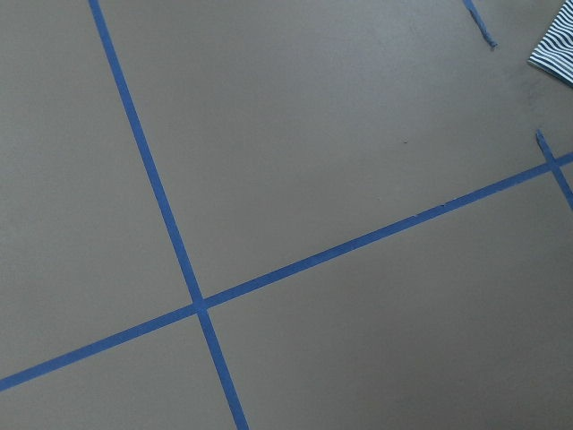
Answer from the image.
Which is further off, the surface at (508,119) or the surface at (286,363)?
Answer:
surface at (508,119)
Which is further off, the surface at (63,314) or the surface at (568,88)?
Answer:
surface at (568,88)
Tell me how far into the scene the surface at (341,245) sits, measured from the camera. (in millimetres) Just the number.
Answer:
423
